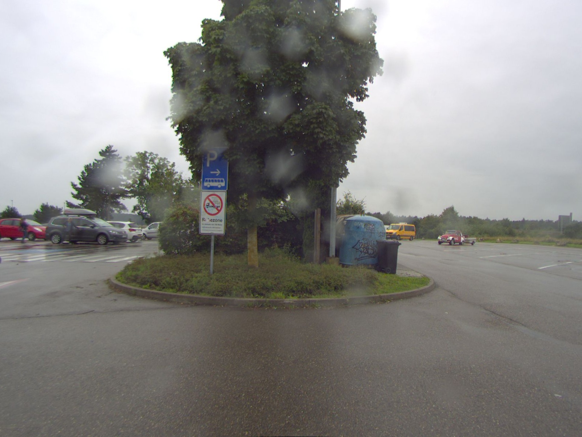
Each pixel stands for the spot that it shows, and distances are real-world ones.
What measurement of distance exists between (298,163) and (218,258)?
367cm

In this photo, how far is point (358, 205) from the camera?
17.1 meters

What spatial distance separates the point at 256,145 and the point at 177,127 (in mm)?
1815

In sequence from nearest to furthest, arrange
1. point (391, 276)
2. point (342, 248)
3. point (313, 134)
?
point (313, 134), point (391, 276), point (342, 248)

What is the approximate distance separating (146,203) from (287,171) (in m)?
56.3

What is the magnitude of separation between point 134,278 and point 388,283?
5.68 m

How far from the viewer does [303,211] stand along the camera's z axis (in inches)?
473

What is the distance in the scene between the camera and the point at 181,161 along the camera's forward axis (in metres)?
7.43

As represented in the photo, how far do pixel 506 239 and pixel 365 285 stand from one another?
191 feet

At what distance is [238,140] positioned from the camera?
735 centimetres

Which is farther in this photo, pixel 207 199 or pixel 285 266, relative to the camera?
pixel 285 266

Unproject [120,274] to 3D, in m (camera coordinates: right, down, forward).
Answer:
(-4.12, 1.29, 8.66)

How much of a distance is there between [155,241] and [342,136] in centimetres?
669

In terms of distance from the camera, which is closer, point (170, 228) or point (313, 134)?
point (313, 134)

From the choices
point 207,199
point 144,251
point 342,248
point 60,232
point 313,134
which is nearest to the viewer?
point 313,134

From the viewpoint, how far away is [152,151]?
6410cm

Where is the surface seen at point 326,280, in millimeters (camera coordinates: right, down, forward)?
(729, 1205, 7260)

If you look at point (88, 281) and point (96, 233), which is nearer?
point (88, 281)

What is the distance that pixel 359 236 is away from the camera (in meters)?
11.2

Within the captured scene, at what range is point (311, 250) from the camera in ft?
38.4

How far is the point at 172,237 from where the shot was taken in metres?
11.8

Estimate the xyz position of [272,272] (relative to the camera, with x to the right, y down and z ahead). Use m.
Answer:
(-0.38, 1.09, 7.44)

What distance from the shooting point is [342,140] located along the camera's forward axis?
714 centimetres
